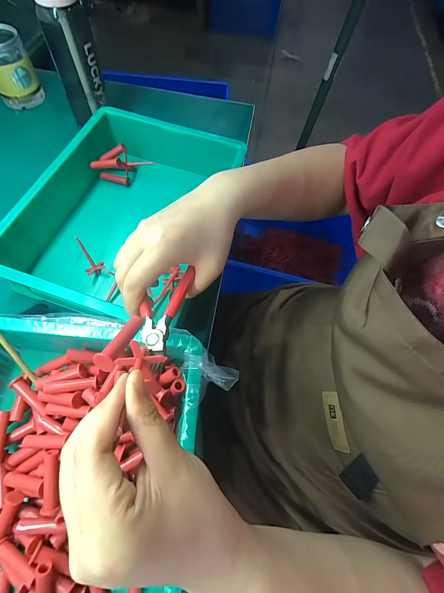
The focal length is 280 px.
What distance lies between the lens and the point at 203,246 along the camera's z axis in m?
0.24

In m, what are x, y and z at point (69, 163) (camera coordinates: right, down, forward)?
(-0.240, -0.209, 0.418)

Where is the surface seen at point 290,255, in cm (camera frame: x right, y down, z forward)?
(30.8, -18.8, 128.3)

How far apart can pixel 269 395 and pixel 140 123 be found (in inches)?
18.51

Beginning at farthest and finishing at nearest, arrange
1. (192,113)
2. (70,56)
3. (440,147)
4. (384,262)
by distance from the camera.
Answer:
(192,113) > (70,56) > (440,147) > (384,262)

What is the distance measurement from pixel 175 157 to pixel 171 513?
1.667ft

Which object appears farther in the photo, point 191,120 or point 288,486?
point 191,120

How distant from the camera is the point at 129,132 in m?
0.47

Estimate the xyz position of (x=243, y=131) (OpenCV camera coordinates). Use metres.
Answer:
(0.050, -0.400, 0.666)

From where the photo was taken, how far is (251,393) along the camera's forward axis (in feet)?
1.32

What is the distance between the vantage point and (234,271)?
90.9 cm

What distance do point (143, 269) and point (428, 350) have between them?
0.20 metres

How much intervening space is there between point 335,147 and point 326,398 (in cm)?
29.7

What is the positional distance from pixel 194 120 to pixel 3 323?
2.012ft

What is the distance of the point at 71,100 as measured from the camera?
1.615 ft

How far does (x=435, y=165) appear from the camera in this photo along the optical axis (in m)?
0.25

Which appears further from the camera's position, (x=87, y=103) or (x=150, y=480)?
(x=87, y=103)

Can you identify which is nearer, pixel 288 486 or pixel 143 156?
pixel 288 486

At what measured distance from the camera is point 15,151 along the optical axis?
1.669ft

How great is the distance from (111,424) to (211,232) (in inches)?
6.44

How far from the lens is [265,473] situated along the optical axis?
1.251 ft

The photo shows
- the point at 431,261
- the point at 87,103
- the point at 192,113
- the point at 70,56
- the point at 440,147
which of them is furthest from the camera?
the point at 192,113

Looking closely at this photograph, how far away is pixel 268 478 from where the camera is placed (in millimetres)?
379
